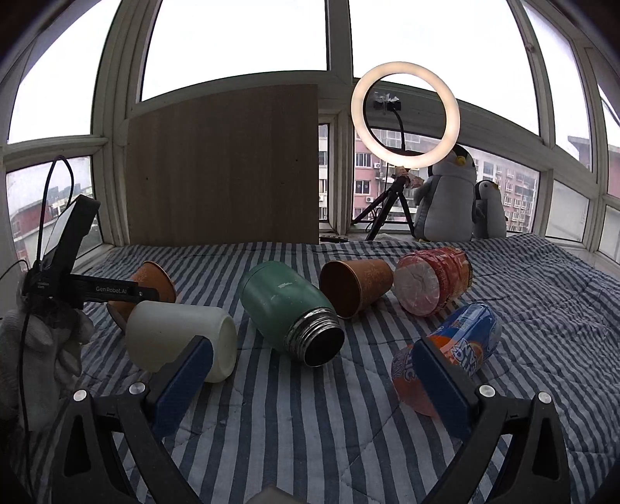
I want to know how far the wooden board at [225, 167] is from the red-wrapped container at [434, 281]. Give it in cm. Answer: approx 50.5 cm
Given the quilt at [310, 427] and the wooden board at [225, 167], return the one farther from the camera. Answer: Farther: the wooden board
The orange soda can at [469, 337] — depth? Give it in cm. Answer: I'd say 16.3 cm.
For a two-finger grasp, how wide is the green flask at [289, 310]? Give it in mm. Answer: About 73 mm across.
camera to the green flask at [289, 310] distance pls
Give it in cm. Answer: Depth: 21.0 cm.
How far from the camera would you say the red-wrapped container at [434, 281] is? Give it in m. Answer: Looks like 0.257 m.
